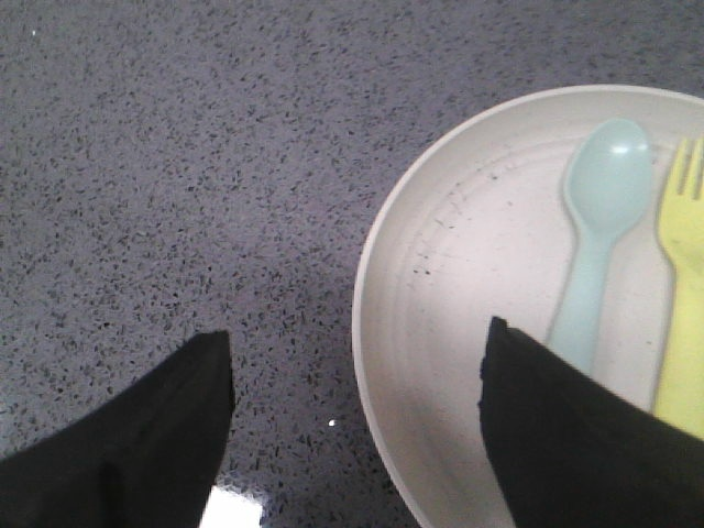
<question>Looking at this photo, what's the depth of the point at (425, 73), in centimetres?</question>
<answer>Roughly 26.4 cm from the viewpoint.</answer>
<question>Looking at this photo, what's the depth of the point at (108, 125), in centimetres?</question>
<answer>Roughly 26.6 cm from the viewpoint.</answer>
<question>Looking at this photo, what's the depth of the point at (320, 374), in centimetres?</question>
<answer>Roughly 21.2 cm from the viewpoint.</answer>
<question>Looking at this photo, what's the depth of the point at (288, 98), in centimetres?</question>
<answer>Roughly 26.4 cm from the viewpoint.</answer>
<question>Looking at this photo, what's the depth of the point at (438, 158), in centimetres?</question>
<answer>Roughly 21.8 cm from the viewpoint.</answer>
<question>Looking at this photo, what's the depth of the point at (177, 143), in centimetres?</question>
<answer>Roughly 25.9 cm from the viewpoint.</answer>
